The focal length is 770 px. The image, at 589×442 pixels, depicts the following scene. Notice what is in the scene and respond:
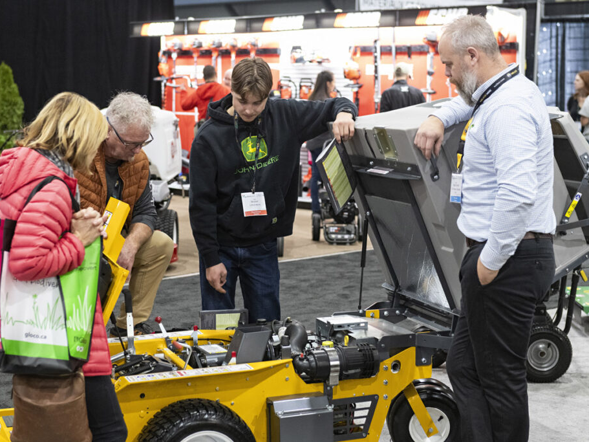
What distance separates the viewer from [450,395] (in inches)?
124

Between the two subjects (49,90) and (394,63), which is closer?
(394,63)

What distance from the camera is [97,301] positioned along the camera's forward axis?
221 centimetres

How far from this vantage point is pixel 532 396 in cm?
396

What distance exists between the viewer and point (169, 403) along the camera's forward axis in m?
2.69

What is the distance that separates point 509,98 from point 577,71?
10543 millimetres

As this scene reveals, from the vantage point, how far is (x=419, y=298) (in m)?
3.39

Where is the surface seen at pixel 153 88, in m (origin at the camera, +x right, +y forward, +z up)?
(-2.81, 15.42, 2.63)

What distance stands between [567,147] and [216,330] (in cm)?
173

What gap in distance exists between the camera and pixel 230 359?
2972 mm

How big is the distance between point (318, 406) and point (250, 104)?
123 centimetres

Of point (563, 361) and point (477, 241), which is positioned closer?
point (477, 241)

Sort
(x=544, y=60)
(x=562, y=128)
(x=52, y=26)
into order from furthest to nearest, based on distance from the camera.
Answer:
(x=52, y=26)
(x=544, y=60)
(x=562, y=128)

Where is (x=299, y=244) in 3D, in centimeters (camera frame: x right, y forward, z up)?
(5, 809, -25)

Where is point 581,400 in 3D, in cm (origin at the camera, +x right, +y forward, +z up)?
(145, 390, -91)

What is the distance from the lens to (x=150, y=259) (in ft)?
13.9

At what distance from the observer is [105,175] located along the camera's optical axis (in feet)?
11.1

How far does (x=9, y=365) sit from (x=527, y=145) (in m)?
1.59

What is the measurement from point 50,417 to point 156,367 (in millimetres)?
819

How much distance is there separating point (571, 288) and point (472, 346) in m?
1.83

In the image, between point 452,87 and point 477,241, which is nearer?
point 477,241

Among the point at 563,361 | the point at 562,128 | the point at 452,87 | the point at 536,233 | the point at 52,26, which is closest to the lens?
the point at 536,233

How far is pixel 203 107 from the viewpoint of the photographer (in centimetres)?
998
